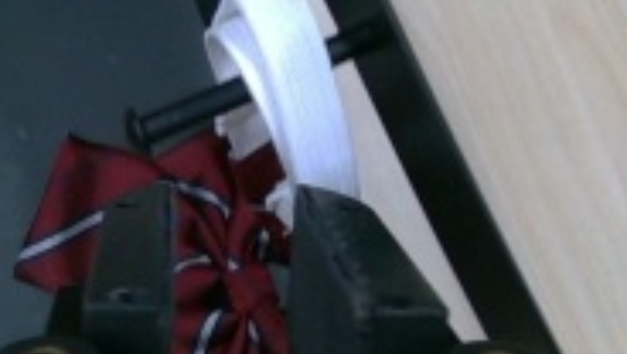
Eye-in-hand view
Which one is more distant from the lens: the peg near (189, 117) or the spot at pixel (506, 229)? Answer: The spot at pixel (506, 229) is further away.
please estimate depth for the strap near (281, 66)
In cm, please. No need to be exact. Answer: About 11 cm from the camera.
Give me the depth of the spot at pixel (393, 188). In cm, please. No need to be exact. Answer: It's about 31 cm away.
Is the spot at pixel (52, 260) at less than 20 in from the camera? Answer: Yes.
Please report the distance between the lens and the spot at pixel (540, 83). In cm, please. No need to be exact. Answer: The spot at pixel (540, 83) sits about 34 cm away.
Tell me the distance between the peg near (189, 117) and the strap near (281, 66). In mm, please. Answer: That's roughly 16 mm.
